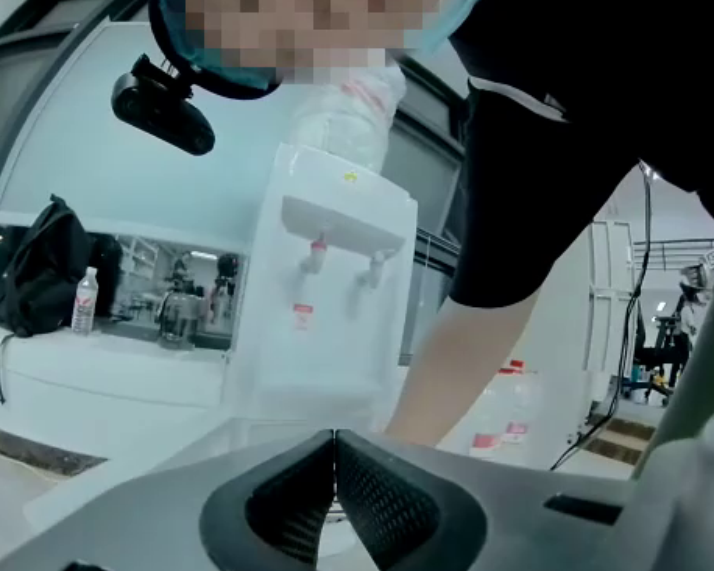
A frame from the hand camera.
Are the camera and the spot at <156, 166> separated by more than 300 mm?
Yes.
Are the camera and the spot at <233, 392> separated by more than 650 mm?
No.
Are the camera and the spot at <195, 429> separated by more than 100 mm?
Yes.
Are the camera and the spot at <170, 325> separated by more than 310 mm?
Yes.
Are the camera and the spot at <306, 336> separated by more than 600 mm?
No.
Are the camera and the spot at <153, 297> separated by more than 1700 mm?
No.
